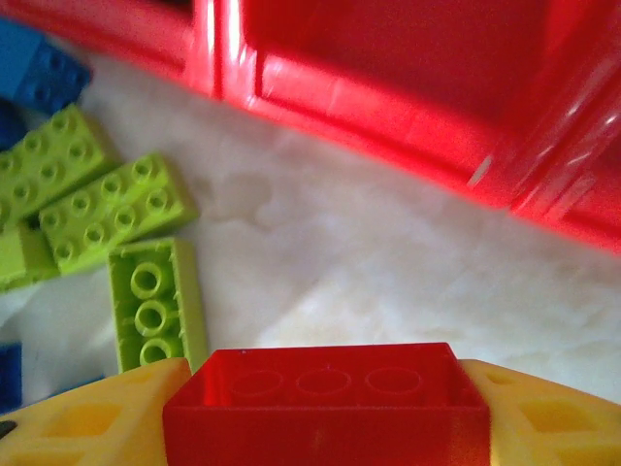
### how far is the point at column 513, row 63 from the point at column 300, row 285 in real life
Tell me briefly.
Looks like 14.0 cm.

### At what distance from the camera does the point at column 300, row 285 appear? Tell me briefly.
Around 17.7 cm.

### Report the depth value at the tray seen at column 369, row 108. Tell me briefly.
13.8 cm or so.

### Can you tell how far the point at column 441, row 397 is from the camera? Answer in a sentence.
It's 8.3 cm away.

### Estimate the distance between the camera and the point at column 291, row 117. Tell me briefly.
Around 15.1 cm.

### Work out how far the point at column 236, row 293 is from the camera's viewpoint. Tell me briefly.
About 18.0 cm from the camera.

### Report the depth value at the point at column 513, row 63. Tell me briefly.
17.1 cm from the camera.

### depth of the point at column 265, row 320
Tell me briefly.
Close to 17.8 cm.

